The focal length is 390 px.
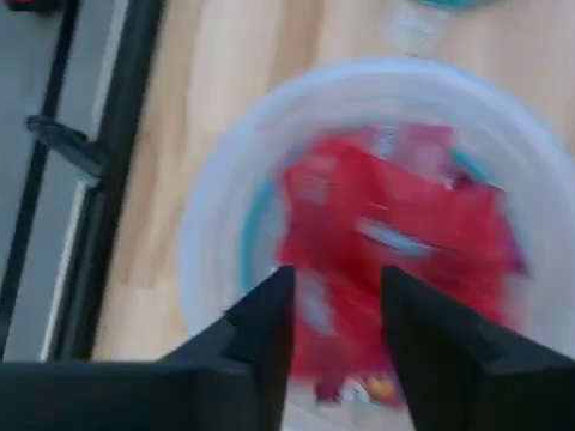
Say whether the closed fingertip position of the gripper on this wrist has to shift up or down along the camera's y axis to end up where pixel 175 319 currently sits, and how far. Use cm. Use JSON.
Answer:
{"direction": "down", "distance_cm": 5.5}

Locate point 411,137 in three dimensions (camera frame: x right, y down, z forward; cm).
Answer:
(5.6, -3.6, 17.3)

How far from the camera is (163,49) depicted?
31.7 cm

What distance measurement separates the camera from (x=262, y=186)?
0.184m

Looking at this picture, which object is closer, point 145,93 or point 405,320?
point 405,320

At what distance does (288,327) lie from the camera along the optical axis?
0.087 meters

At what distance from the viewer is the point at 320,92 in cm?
17.5

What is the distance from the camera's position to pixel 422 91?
15.9 centimetres

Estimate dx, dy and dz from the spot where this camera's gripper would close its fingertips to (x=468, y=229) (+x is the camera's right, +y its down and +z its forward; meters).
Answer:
(0.055, -0.014, 0.038)

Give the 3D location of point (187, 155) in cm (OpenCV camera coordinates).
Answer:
(-7.5, -4.6, 29.7)

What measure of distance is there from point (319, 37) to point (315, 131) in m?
0.123

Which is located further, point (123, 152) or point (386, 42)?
point (123, 152)

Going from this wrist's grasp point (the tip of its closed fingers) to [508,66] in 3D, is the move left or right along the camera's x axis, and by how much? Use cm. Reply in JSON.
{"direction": "right", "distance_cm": 11.6}

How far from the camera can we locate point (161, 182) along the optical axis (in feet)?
0.995

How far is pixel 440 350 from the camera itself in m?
0.069

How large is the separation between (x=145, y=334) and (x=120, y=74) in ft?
0.673

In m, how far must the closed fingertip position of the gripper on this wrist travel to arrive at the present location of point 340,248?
0.046

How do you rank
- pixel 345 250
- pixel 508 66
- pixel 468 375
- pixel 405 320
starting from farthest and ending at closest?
pixel 508 66 → pixel 345 250 → pixel 405 320 → pixel 468 375

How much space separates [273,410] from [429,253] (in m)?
0.096

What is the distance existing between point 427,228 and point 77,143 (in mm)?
284

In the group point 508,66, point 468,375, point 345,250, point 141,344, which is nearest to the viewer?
point 468,375

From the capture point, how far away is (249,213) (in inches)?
7.32

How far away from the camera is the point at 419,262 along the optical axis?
0.147m

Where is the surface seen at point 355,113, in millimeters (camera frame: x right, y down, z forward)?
(31, -47, 177)

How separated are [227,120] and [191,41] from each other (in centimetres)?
7.7

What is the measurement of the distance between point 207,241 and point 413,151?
0.106 meters
